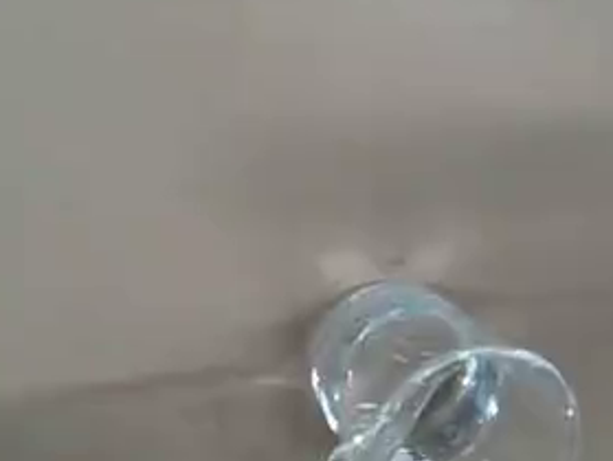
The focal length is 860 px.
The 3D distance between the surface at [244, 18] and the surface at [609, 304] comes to 0.155 m.
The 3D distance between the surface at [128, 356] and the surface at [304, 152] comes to 0.078 m.
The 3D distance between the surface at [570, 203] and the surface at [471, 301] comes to 0.047 m.
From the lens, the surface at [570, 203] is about 0.275 m away.
